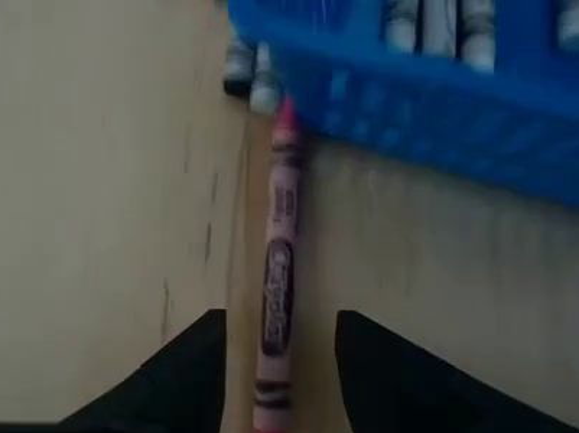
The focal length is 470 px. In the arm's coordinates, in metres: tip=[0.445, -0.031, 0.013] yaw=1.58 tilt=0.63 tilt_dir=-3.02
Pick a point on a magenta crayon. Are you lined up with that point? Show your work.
Magenta crayon: at (275, 263)
Spot straight below the gripper: (286, 335)
Gap right in the image ≈ -0.002 m
Gap up in the image ≈ 0.018 m
Image right, in the arm's axes = (cos(yaw), sin(yaw)) = (cos(1.58), sin(1.58)) = (-0.009, 1.000)
Image up, in the arm's axes = (-sin(yaw), cos(yaw)) = (-1.000, -0.009)
Move = gap right × image right + gap up × image up = -0.002 × (-0.009, 1.000) + 0.018 × (-1.000, -0.009) = (-0.018, -0.002) m
Target = tip + move = (0.445, -0.031) + (-0.018, -0.002) = (0.427, -0.033) m
Length of the move = √((-0.018)² + (-0.002)²) = 0.018 m
Lined up (within 0.02 m)? 0.018 < 0.02, so yes
